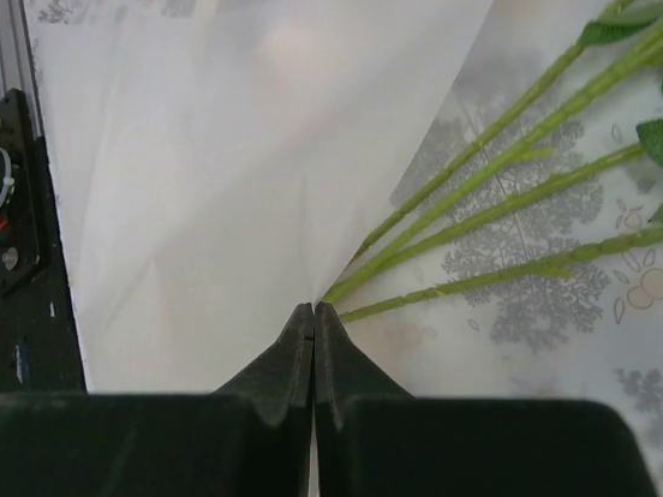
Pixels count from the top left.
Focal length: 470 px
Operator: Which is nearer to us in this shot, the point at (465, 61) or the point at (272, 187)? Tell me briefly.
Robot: The point at (465, 61) is nearer.
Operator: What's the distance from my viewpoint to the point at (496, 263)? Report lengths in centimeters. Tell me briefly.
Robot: I'd say 20.1 cm.
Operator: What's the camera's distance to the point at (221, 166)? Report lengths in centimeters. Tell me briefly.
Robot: 28.8 cm, roughly.
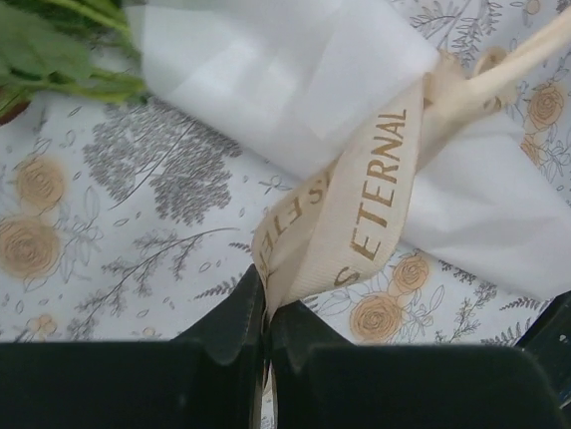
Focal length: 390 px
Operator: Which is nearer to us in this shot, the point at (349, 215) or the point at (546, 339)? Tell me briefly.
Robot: The point at (349, 215) is nearer.
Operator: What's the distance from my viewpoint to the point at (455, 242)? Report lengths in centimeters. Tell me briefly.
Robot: I'd say 24.1 cm.
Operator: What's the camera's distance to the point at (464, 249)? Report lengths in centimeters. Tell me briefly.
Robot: 24.5 cm, roughly.
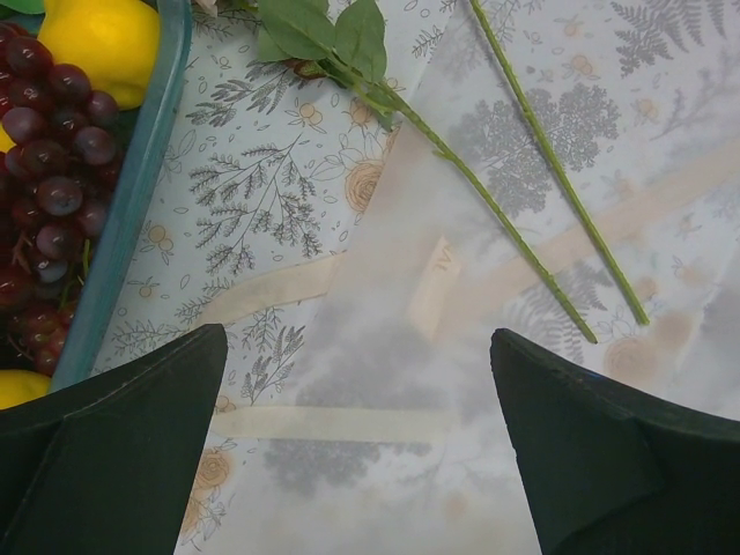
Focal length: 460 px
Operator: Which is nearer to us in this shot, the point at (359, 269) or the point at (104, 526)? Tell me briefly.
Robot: The point at (104, 526) is nearer.
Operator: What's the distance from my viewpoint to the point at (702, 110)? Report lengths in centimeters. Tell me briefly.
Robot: I'd say 33.6 cm.
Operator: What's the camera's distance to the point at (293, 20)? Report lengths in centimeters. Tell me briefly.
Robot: 27.8 cm, roughly.
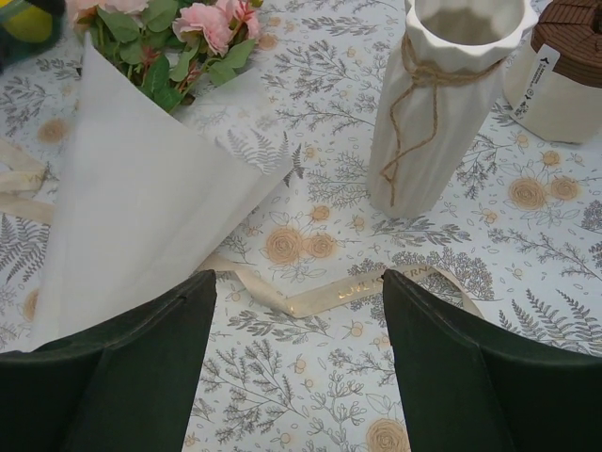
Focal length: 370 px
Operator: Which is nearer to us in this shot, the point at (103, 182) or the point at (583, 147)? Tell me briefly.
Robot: The point at (103, 182) is nearer.
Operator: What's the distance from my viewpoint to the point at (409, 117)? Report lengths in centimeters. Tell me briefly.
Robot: I'd say 25.3 cm.
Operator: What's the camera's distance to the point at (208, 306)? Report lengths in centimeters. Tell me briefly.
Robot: 13.7 cm, roughly.
